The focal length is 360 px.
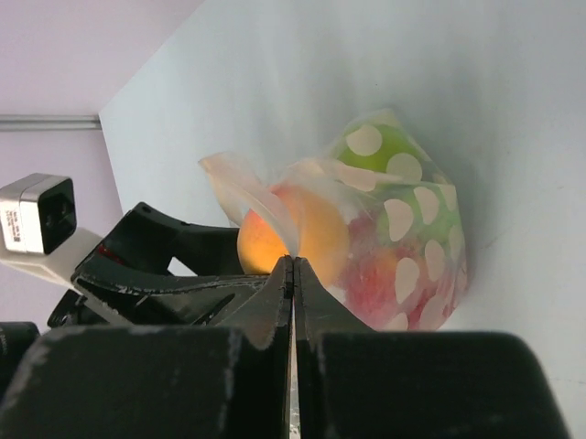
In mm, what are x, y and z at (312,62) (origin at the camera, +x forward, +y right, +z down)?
(415, 25, -186)

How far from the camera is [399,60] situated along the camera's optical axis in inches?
13.56

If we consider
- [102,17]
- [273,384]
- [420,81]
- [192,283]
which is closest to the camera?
[273,384]

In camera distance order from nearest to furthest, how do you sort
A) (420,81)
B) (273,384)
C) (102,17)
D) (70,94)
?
(273,384) < (420,81) < (102,17) < (70,94)

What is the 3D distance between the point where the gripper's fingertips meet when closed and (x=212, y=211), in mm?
495

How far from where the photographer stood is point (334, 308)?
0.089m

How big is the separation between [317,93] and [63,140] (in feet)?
2.514

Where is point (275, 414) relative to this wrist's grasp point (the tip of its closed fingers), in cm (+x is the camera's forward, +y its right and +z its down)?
(-8.7, -0.2, 1.8)

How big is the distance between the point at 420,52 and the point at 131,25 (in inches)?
18.00

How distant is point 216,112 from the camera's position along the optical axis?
1.840ft

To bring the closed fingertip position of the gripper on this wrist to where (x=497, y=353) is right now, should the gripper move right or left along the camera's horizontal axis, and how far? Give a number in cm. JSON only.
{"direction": "right", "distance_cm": 2.0}

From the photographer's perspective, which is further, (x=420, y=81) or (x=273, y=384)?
(x=420, y=81)

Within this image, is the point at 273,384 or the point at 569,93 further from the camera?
the point at 569,93

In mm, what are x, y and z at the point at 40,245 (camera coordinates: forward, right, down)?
(217, -155, 16)

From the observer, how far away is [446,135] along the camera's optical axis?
0.326 m

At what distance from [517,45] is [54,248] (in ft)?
1.222

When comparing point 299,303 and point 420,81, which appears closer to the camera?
point 299,303

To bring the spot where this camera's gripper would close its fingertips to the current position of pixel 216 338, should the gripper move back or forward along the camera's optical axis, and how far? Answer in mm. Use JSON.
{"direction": "back", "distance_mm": 117}

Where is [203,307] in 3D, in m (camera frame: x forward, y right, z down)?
(0.227, -0.057, 0.057)

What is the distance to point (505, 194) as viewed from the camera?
30.1 cm

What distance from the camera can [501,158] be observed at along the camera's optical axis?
298 millimetres

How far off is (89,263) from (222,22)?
433 millimetres

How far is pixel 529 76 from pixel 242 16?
1.213 feet

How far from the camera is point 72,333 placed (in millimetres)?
33

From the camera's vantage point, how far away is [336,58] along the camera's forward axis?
393 millimetres

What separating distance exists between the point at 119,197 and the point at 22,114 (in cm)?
27.4

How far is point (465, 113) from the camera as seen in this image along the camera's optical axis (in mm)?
311
